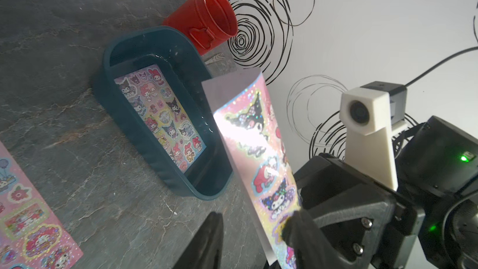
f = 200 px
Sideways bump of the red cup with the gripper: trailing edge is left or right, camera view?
right
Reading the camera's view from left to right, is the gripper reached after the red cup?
yes
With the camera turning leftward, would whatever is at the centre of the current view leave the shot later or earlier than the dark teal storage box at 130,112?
earlier
